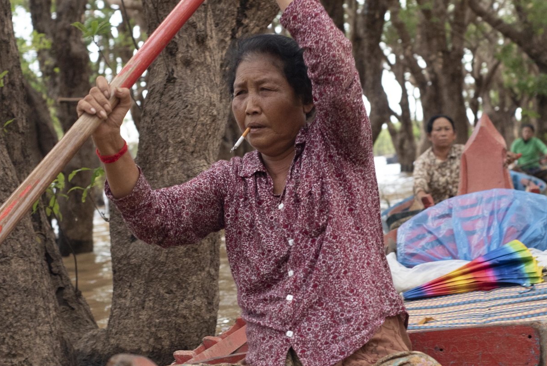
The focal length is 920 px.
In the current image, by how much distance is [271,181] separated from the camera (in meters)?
2.84

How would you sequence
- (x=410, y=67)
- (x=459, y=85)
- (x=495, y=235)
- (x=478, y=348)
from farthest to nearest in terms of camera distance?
1. (x=410, y=67)
2. (x=459, y=85)
3. (x=495, y=235)
4. (x=478, y=348)

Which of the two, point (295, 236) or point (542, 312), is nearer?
point (295, 236)

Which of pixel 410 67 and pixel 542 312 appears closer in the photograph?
pixel 542 312

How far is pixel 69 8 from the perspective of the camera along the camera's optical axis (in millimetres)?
10405

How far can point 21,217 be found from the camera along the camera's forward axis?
2684 mm

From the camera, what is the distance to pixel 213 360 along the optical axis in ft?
10.6

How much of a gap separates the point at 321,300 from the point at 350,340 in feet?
0.47

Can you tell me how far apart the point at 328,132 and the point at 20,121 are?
3.12 m

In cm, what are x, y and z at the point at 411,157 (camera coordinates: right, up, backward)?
(388, 70, -2612)

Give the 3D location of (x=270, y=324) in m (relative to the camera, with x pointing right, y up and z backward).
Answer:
(-0.01, -0.42, -2.74)

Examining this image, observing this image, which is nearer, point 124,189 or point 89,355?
point 124,189

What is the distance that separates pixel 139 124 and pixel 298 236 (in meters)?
2.33

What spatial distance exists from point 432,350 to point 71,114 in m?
8.68

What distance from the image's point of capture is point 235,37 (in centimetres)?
501

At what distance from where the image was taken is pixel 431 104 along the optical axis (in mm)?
20732

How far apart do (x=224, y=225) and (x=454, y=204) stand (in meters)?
3.05

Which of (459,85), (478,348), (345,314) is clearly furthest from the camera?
(459,85)

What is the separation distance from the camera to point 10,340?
13.8 feet

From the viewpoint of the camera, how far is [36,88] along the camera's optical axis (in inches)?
499

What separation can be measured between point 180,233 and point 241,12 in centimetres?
232

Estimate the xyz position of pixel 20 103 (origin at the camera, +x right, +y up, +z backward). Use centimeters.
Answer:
(-145, 45, -536)

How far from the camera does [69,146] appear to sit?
2664 millimetres
